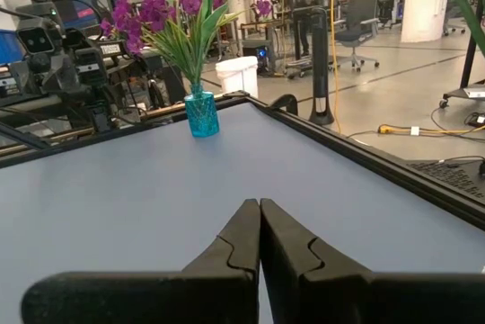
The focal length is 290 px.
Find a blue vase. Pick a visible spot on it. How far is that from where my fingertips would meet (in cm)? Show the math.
Where the fingertips would meet: pixel (260, 212), depth ≈ 10.9 cm
Blue vase: pixel (198, 100), depth ≈ 59.0 cm
Forward = object depth - fingertip depth = 59.0 - 10.9 = 48.1 cm
Right of the fingertips ≈ -7.8 cm
Down from the fingertips ≈ -14.6 cm
Distance = sqrt(forward^2 + right^2 + down^2) = sqrt(48.1^2 + (-7.8)^2 + (-14.6)^2) = 50.9 cm
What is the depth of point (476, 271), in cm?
24.5
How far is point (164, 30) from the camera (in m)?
0.559
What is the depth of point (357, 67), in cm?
445.2
